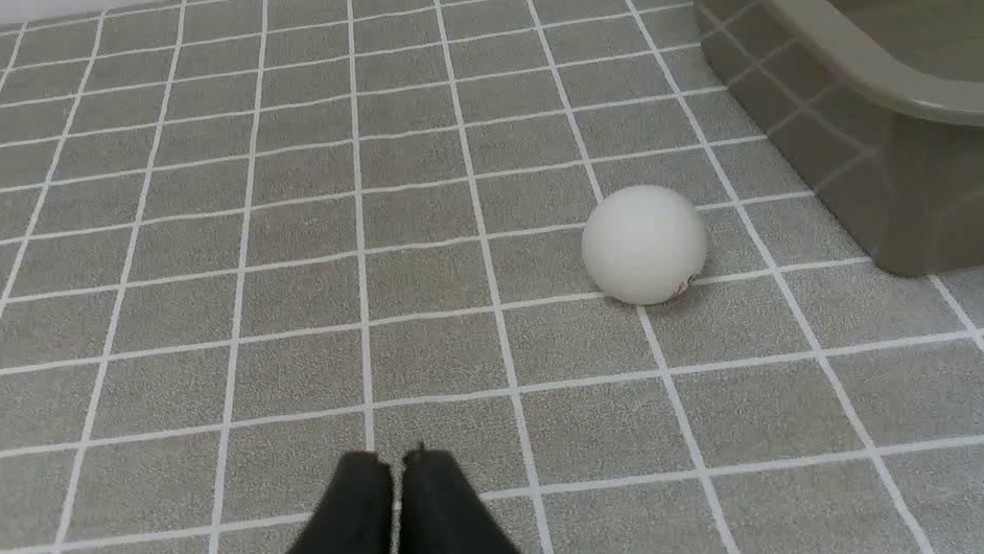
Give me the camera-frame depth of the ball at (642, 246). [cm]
30.5 cm.

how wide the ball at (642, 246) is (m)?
0.039 m.

